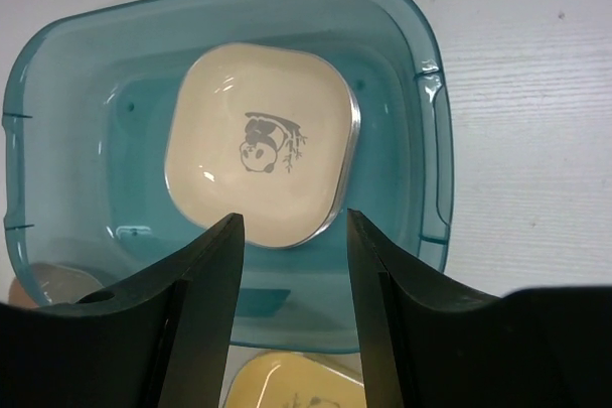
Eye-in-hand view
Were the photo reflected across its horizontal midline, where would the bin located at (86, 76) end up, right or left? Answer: Left.
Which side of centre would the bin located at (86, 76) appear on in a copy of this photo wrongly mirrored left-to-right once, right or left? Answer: Right.
